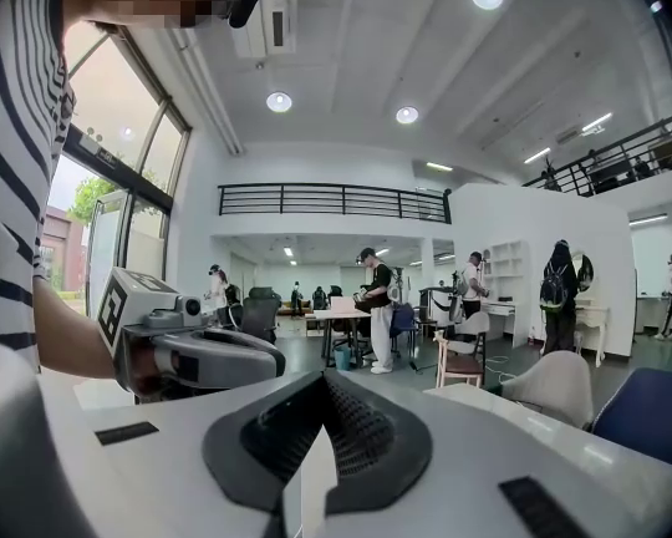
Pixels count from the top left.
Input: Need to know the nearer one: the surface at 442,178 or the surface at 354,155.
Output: The surface at 354,155.
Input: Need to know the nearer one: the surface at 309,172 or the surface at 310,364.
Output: The surface at 310,364.
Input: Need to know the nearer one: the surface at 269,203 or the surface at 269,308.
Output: The surface at 269,308.
